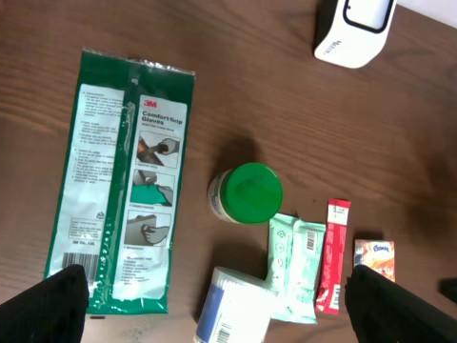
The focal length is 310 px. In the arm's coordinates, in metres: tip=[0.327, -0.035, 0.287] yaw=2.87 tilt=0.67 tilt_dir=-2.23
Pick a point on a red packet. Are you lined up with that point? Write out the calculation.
Red packet: at (327, 300)
Where the gripper would land if it went straight down: (145, 234)
Error right in the image ~ 0.245 m
Error up in the image ~ -0.090 m
Image right, in the arm's axes = (cos(yaw), sin(yaw)) = (cos(2.87), sin(2.87)) = (-0.963, 0.268)
Image up, in the arm's axes = (-sin(yaw), cos(yaw)) = (-0.268, -0.963)
Move = error right * image right + error up * image up = 0.245 * (-0.963, 0.268) + (-0.090) * (-0.268, -0.963) = (-0.212, 0.152) m
Goal = tip + move = (0.327, -0.035) + (-0.212, 0.152) = (0.115, 0.117) m
Distance to move = sqrt((-0.212)**2 + 0.152**2) = 0.261 m
Lined up (within 0.02 m)? 0.261 >= 0.02, so no
